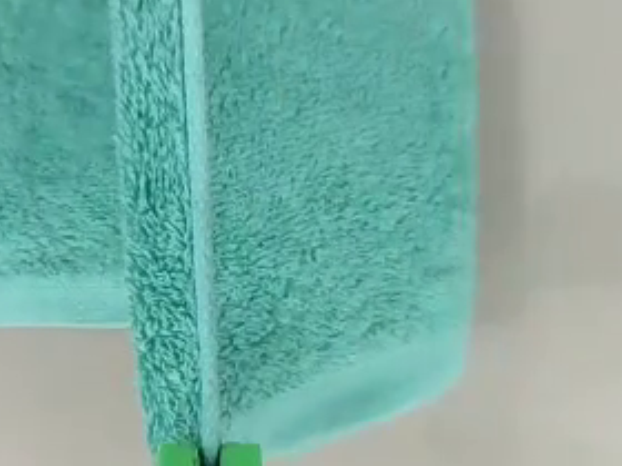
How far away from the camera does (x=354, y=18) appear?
0.219 meters

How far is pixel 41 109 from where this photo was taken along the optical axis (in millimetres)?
237

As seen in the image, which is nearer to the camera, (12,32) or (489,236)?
(12,32)

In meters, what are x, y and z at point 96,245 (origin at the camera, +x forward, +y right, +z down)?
(0.250, -0.068, 0.004)

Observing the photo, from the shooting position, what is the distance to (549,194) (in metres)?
0.248

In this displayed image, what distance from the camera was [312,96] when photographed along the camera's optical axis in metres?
0.220

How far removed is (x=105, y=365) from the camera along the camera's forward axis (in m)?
0.263

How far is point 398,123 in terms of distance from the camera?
0.751 feet

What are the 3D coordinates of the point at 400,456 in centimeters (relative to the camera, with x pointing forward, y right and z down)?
(27.4, 3.2, 7.7)

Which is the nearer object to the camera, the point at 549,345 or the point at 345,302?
the point at 345,302

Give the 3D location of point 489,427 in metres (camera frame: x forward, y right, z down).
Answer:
(0.271, 0.063, 0.066)

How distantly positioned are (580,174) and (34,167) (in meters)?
0.172

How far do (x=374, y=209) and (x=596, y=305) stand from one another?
87mm

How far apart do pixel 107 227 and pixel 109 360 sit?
0.155 feet

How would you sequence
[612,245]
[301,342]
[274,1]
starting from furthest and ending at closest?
[612,245], [301,342], [274,1]

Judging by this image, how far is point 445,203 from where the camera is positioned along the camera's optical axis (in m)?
0.240

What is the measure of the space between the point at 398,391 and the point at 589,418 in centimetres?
7.4

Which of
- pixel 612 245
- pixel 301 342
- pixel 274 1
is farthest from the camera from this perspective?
pixel 612 245

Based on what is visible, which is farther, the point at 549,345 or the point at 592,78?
the point at 549,345

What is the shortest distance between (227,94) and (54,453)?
149mm

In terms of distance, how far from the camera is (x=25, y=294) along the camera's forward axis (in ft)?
0.835

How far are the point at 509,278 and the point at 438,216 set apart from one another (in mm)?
36

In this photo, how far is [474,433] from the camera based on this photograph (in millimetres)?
272
